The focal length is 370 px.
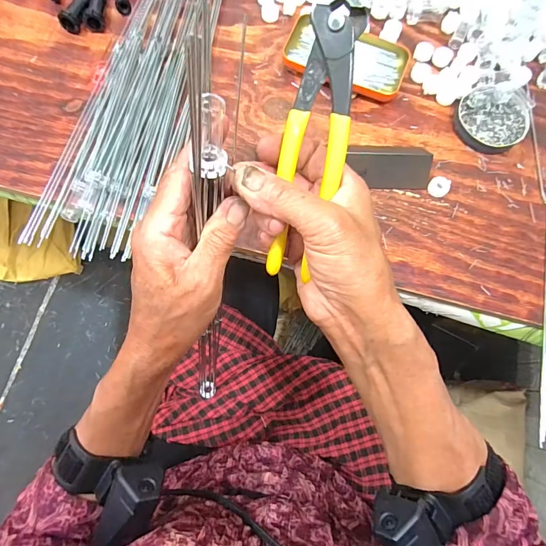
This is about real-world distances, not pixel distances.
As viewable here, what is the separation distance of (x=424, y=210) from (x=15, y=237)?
1.107 m

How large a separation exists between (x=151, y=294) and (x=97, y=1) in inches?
17.43

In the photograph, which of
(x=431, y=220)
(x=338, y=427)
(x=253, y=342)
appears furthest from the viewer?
(x=253, y=342)

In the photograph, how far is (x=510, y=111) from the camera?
17.46 inches

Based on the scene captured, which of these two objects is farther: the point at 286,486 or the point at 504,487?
the point at 286,486

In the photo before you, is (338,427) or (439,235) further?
(338,427)

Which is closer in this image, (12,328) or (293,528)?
(293,528)

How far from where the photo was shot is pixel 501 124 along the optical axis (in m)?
0.441

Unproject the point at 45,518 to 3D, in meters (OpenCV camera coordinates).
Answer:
(-0.164, 0.178, 0.261)

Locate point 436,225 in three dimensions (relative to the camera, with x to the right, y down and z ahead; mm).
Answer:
(182, -52, 413)

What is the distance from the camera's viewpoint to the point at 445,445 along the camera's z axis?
247 mm

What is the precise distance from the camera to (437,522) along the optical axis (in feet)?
0.824

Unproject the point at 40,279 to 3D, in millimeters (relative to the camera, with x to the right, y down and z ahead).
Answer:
(-701, 21, 1108)

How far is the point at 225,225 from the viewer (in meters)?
0.240

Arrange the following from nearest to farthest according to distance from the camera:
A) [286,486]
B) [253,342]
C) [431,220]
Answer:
[286,486] → [431,220] → [253,342]

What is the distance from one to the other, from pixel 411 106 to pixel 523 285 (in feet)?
0.804

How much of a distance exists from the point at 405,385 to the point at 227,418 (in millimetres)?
317

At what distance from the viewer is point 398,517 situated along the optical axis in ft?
0.792

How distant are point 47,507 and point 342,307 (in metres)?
0.258

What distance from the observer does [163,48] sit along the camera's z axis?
449 mm

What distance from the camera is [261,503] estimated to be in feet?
1.050

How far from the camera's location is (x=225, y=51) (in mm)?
469

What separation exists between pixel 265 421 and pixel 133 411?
0.295m
